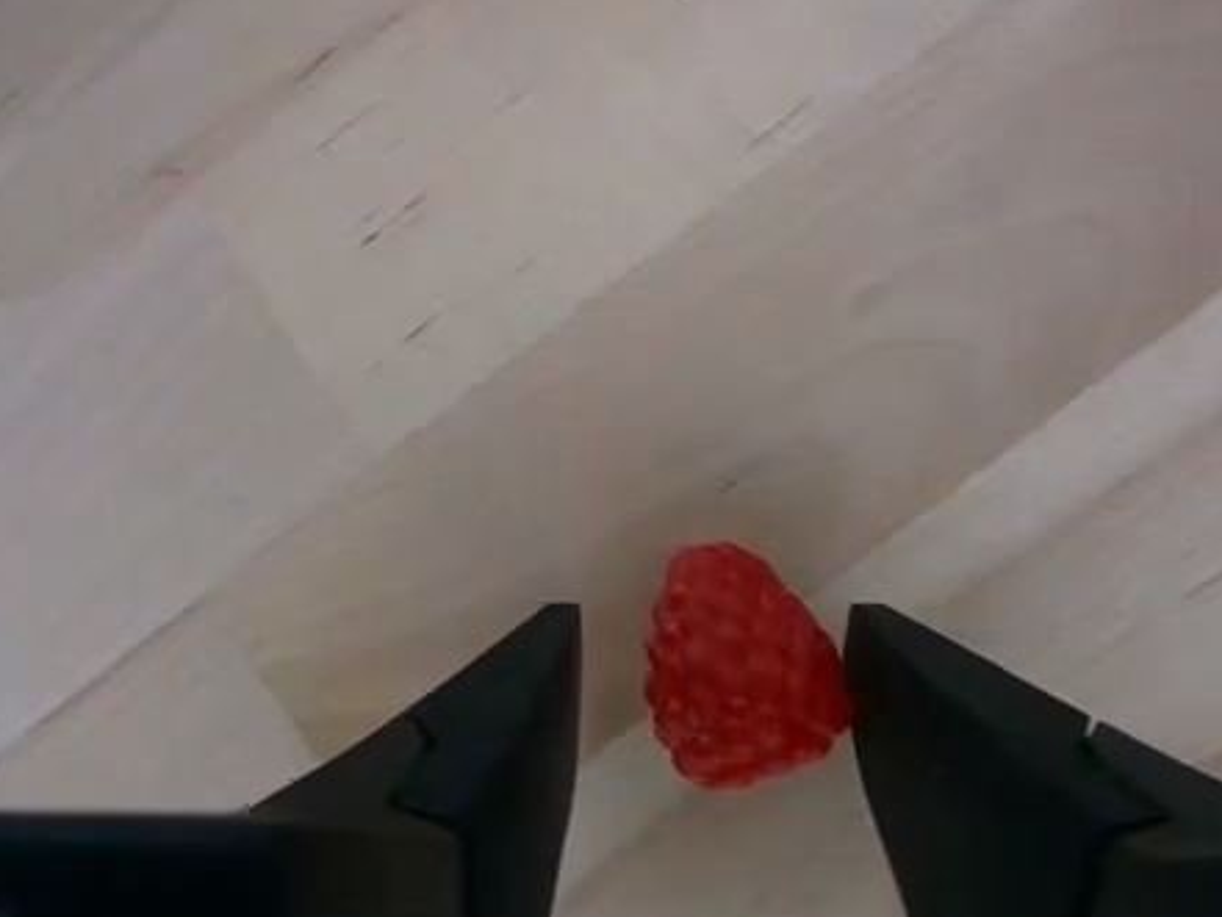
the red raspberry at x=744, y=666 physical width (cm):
2
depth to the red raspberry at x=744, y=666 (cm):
10
